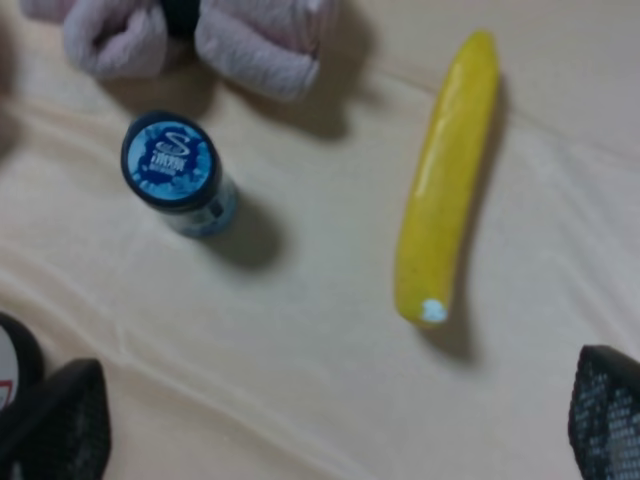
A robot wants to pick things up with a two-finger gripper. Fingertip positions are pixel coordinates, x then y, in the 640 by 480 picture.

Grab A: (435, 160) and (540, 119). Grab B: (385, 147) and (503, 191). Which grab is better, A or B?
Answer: B

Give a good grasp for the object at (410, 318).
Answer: [[395, 172], [485, 196]]

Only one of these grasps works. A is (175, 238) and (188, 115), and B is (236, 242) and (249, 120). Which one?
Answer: A

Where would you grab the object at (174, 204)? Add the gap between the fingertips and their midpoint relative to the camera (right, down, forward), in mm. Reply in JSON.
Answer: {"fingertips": [[123, 210], [234, 142]], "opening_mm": 70, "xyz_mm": [-75, -37, 331]}

